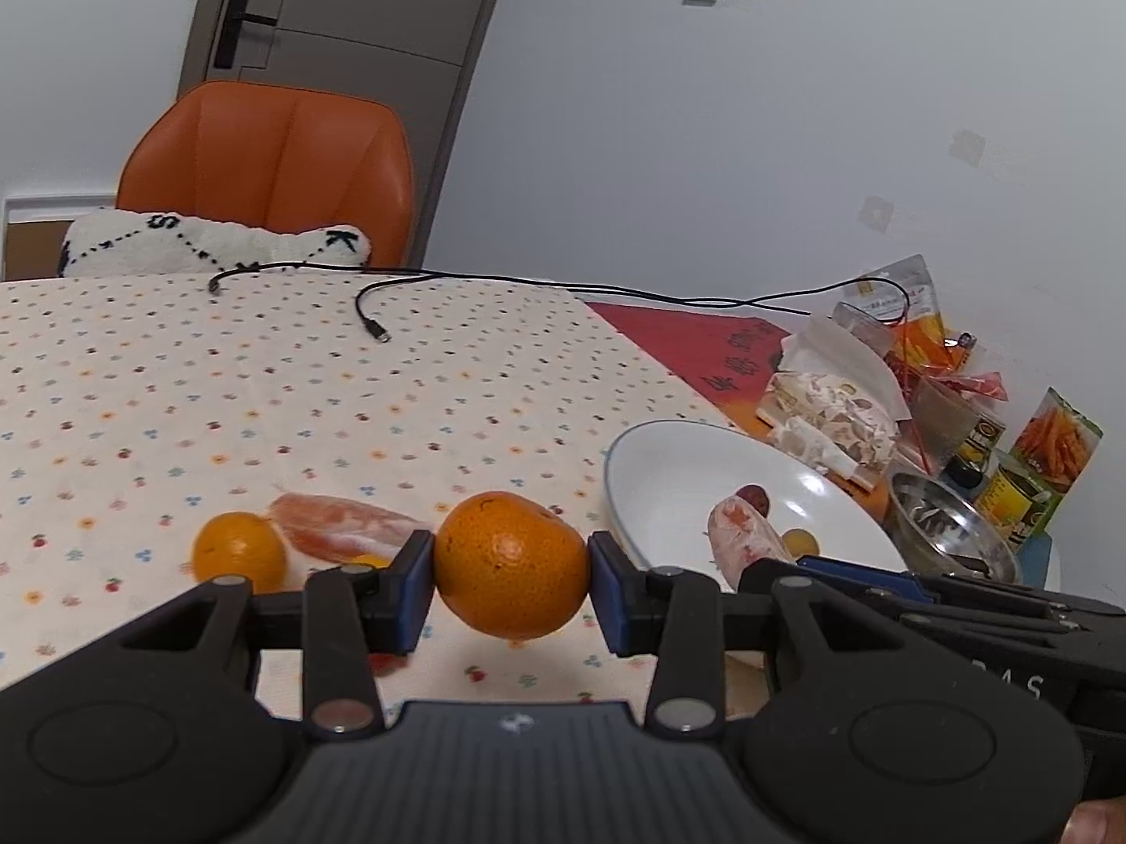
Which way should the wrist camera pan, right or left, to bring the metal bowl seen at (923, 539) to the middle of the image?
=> right
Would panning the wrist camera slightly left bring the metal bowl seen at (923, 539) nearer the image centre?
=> no
